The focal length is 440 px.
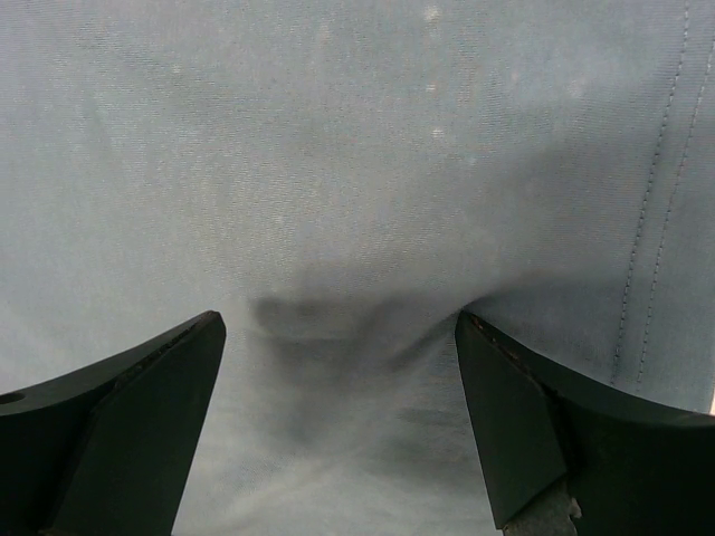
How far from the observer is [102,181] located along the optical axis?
0.568ft

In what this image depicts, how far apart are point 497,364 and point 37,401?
95 mm

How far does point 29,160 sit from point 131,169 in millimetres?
51

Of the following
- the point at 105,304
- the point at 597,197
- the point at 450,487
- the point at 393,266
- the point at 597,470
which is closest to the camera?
the point at 597,470

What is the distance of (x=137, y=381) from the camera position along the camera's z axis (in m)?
0.09

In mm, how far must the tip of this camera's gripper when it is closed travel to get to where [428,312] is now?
31

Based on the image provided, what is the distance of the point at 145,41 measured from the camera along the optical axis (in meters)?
0.15

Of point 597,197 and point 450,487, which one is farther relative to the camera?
point 450,487

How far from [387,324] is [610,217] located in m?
0.08

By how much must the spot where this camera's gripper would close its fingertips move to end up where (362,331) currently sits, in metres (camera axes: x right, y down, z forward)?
(0.008, 0.004, 0.012)

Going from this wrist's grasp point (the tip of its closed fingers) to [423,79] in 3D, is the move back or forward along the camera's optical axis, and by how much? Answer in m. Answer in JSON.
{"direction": "back", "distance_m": 0.018}

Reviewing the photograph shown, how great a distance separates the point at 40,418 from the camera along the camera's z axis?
0.06 meters

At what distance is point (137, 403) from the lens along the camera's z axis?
0.302ft

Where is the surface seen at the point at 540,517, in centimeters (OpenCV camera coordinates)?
(3.5, 4.7, 8.4)

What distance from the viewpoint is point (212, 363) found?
0.456 feet

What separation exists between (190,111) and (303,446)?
0.457 feet

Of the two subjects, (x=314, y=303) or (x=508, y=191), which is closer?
(x=508, y=191)

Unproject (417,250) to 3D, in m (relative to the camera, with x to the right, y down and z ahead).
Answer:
(0.020, -0.008, 0.147)

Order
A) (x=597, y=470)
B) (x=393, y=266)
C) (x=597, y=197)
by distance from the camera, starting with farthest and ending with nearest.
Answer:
1. (x=393, y=266)
2. (x=597, y=197)
3. (x=597, y=470)

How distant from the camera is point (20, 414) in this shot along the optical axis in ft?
0.20

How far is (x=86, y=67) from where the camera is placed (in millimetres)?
160

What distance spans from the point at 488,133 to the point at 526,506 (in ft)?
0.33

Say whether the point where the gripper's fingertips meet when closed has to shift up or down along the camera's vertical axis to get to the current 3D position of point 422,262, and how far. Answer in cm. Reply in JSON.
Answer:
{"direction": "up", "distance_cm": 2.1}

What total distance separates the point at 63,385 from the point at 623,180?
148 millimetres

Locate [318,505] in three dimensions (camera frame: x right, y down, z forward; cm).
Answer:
(-1.7, 10.2, 19.2)

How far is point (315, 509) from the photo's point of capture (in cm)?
19.4

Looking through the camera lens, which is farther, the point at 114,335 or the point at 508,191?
the point at 114,335
